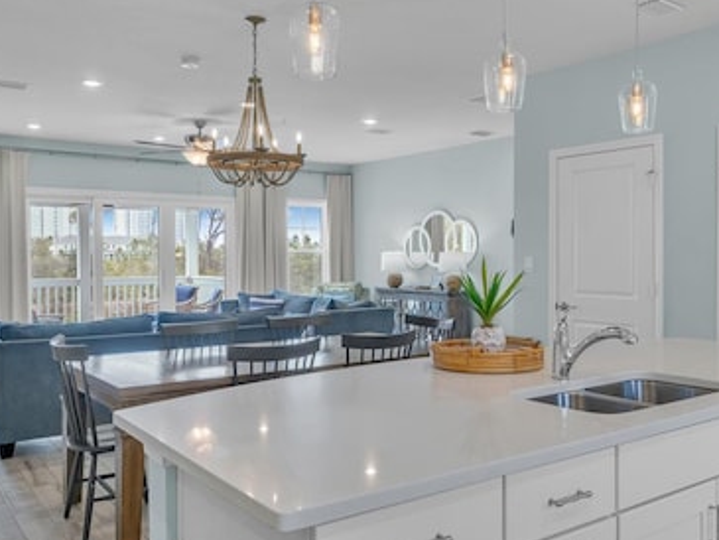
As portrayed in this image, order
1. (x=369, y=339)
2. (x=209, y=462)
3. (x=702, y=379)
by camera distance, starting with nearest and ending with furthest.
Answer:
(x=209, y=462), (x=702, y=379), (x=369, y=339)

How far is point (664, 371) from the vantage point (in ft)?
7.99

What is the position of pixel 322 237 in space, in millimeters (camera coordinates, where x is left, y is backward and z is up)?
(545, -10267, 478)

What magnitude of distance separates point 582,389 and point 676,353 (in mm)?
832

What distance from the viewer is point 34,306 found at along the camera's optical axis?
816 cm

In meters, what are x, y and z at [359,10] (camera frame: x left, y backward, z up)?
(0.00, -3.85, 1.42)

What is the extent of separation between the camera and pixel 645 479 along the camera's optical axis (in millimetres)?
1717

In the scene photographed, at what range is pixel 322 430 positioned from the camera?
1626 mm

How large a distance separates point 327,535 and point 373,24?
3456 millimetres

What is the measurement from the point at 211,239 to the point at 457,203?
130 inches

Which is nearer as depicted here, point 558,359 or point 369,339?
point 558,359

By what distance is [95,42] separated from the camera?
4.41 metres

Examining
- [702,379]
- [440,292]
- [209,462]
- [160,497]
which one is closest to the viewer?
[209,462]

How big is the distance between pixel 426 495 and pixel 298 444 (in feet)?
1.11

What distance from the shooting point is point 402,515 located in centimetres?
127

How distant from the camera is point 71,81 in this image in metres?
5.40

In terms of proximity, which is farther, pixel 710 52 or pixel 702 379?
pixel 710 52

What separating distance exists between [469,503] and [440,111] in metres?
5.56

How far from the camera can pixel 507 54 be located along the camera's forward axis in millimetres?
2582

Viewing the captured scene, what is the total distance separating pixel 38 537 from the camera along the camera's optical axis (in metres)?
3.23

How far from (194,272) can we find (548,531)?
26.8 ft

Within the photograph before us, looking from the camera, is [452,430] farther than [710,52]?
No

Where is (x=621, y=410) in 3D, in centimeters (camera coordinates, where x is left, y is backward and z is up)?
(-83, -223, -45)
